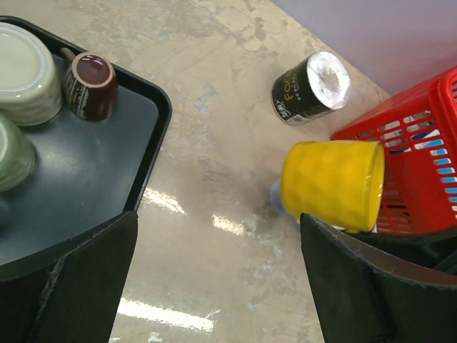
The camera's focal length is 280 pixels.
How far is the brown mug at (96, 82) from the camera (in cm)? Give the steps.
Physical size: about 6.0 cm
Edge pixels: (64, 85), (117, 81)
Size in the image = sqrt((117 - 64)^2 + (85 - 81)^2) = 53 px
Distance = focal length * physical size / size in the image = 280 * 6.0 / 53 = 31.7 cm
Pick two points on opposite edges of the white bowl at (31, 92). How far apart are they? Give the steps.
Physical size: about 10.5 cm
Edge pixels: (31, 33), (31, 125)
Size in the image = 125 - 33 = 92 px
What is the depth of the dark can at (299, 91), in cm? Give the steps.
Physical size: about 13.6 cm
Edge pixels: (272, 103), (347, 72)
Size in the image = sqrt((347 - 272)^2 + (103 - 72)^2) = 81 px
Distance = focal length * physical size / size in the image = 280 * 13.6 / 81 = 47.0 cm
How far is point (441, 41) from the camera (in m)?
0.543
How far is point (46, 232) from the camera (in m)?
0.343
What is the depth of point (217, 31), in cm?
48.9
